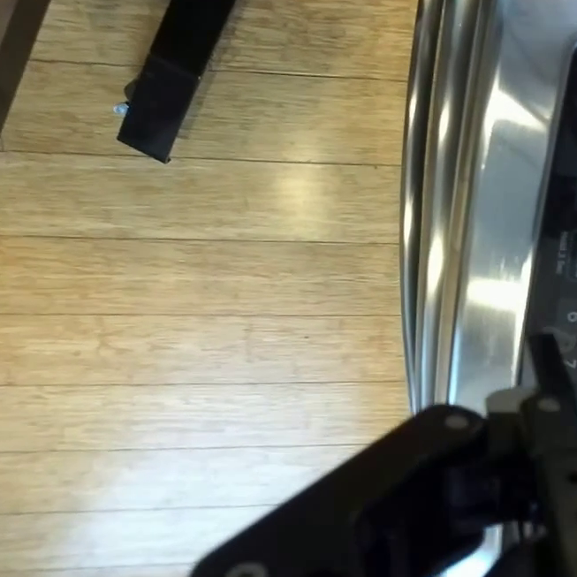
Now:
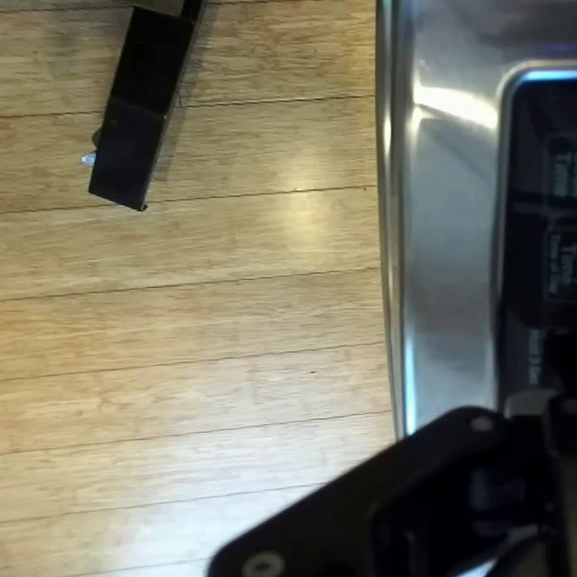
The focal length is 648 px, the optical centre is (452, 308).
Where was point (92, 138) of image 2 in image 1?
[124, 89]
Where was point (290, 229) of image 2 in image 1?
[300, 197]
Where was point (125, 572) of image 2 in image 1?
[103, 513]
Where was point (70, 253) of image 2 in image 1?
[87, 197]
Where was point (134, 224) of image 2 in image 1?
[152, 177]
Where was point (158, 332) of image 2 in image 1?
[163, 283]
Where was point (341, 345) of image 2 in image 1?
[336, 314]
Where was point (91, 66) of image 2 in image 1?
[128, 22]
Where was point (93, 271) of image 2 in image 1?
[107, 217]
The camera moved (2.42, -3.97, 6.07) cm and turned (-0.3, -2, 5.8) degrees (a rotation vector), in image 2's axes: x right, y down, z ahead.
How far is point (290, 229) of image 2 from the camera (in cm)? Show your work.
Match in image 1: (300, 197)
Lens distortion: small
With the camera's turn undone = (300, 197) rotated by (0.3, 2, -5.8) degrees = (313, 209)
Disparity in x = 313 - 290 = 23 px
Pixels from centre = 313 - 452 = -139 px
Depth = (focal length * move right - pixels from centre * move ahead) / disparity = (648 * 2.42 - (-139) * 6.07) / 23 = (1568.16 - (-843.73)) / 23 = 2411.89 / 23 = 104.9 cm
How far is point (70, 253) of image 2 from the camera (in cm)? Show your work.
Match in image 1: (87, 197)
Lens distortion: small
With the camera's turn undone = (87, 197) rotated by (0.3, 2, -5.8) degrees = (107, 231)
Disparity in x = 107 - 70 = 37 px
Pixels from centre = 107 - 452 = -345 px
Depth = (focal length * move right - pixels from centre * move ahead) / disparity = (648 * 2.42 - (-345) * 6.07) / 37 = (1568.16 - (-2094.15)) / 37 = 3662.31 / 37 = 99.0 cm
